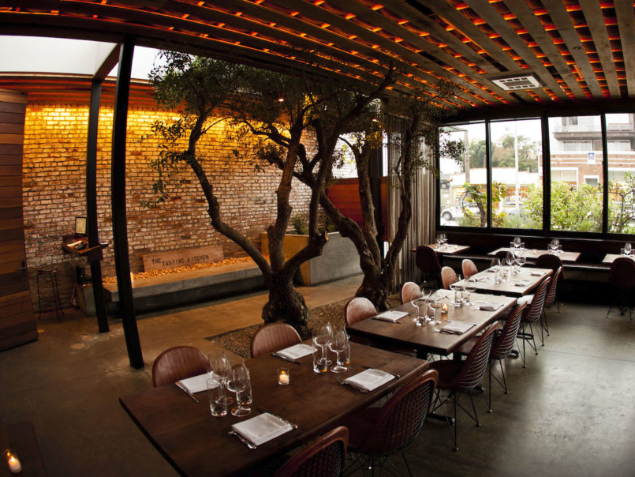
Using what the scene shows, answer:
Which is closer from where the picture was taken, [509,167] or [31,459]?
[31,459]

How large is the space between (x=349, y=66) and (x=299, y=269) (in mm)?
5096

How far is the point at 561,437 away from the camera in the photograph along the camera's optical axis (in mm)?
3594

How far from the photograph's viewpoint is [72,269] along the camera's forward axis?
8.61 metres

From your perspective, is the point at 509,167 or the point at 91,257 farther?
the point at 509,167

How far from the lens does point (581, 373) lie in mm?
4808

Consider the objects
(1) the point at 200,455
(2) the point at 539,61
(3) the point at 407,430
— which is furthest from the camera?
(2) the point at 539,61

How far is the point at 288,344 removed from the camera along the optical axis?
3.99 metres

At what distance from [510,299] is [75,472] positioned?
4.32 metres

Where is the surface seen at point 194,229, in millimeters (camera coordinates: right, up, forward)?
(-2528, 201, 9896)

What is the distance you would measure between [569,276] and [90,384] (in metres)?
7.76

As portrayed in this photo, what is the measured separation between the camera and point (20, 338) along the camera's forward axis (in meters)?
6.86

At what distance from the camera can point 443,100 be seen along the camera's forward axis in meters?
7.98

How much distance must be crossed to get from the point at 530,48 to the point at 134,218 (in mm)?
7471

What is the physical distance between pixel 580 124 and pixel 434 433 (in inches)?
295

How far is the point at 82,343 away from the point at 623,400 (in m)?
6.81

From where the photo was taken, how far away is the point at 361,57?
5605 mm

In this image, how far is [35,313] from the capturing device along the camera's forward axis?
8.29 meters

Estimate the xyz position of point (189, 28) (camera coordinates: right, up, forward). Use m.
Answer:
(-1.25, 2.10, 4.66)

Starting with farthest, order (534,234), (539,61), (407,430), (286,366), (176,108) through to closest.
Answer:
(534,234) > (176,108) > (539,61) > (286,366) > (407,430)

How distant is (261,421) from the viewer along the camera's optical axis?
261 cm

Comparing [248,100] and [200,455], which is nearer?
[200,455]

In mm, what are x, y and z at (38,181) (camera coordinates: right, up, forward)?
(-4649, 978, 8277)
